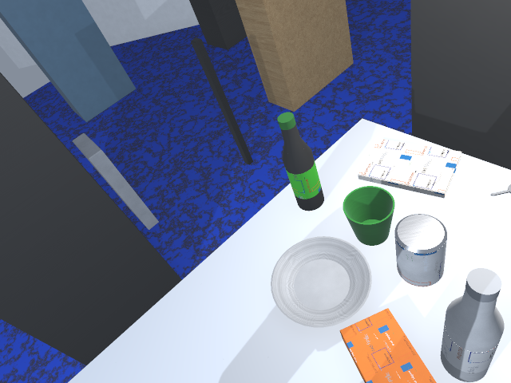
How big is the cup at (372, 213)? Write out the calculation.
Physical span ≈ 10.5 cm
Endpoints: (360, 188), (385, 239)
Span in the image = √((385 - 360)² + (239 - 188)²) = 57 px
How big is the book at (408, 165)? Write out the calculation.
Physical span ≈ 17.2 cm
Endpoints: (369, 156), (452, 175)
Span in the image = √((452 - 369)² + (175 - 156)²) = 85 px
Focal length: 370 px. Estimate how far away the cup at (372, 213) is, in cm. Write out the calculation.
Depth = focal length · physical span / span in the image = 370 · 10.5 / 57 = 68.2 cm
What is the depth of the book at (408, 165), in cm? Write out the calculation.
Depth = focal length · physical span / span in the image = 370 · 17.2 / 85 = 74.9 cm
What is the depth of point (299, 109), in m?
2.388
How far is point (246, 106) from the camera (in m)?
2.605
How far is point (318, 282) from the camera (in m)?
0.682
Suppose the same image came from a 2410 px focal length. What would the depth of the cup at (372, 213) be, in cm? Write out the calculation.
Depth = focal length · physical span / span in the image = 2410 · 10.5 / 57 = 443.9 cm
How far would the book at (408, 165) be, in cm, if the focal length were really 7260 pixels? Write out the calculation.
Depth = focal length · physical span / span in the image = 7260 · 17.2 / 85 = 1469.1 cm
